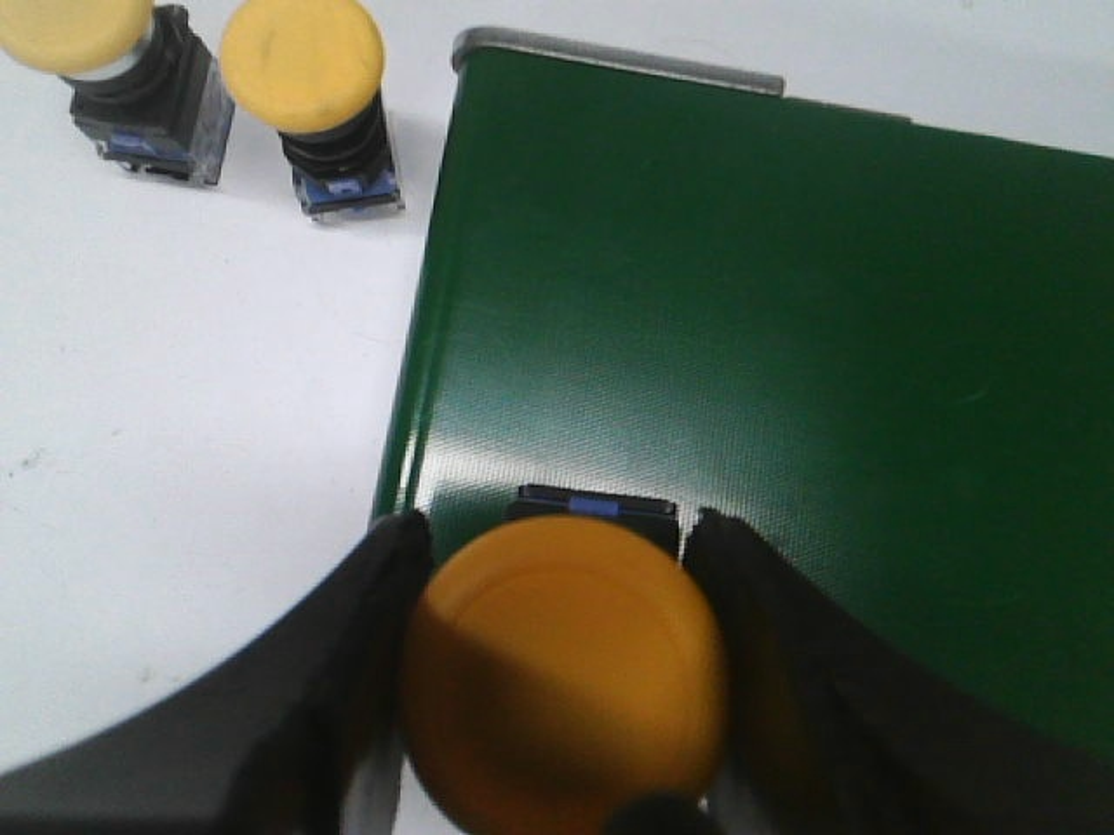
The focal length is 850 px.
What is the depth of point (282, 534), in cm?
25.5
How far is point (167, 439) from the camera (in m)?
0.26
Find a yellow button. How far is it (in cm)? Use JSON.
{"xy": [300, 60], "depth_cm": 20.3}
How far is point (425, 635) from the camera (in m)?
0.10
